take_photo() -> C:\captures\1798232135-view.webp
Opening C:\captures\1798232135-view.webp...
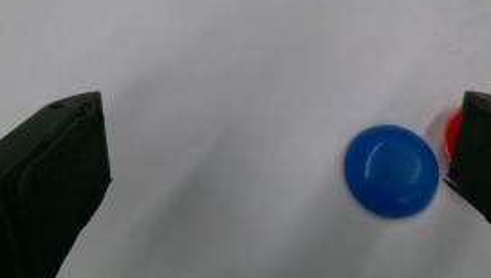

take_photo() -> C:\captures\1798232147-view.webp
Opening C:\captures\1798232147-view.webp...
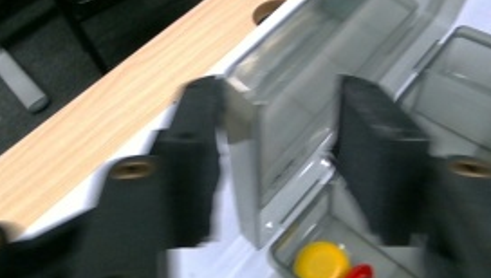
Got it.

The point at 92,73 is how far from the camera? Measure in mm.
Approx. 1332 millimetres.

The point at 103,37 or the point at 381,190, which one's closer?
The point at 381,190.

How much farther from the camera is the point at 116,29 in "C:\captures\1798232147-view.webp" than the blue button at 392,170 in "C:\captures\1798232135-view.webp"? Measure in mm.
1341 millimetres.

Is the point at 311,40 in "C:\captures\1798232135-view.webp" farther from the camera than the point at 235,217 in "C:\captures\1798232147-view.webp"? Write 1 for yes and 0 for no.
0

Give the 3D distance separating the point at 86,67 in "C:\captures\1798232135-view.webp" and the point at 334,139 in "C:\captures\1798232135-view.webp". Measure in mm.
Approx. 90 millimetres.

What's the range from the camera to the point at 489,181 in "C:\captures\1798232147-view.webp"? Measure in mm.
Approx. 69 millimetres.

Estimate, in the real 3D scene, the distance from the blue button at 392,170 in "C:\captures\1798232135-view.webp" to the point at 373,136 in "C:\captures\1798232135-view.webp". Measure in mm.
Approx. 12 millimetres.

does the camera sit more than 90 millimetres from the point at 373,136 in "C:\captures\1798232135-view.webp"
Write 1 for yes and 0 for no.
1

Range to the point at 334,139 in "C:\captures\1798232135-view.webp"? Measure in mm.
Approx. 127 millimetres.

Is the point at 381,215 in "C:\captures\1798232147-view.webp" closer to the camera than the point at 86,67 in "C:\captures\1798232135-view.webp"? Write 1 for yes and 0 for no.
1

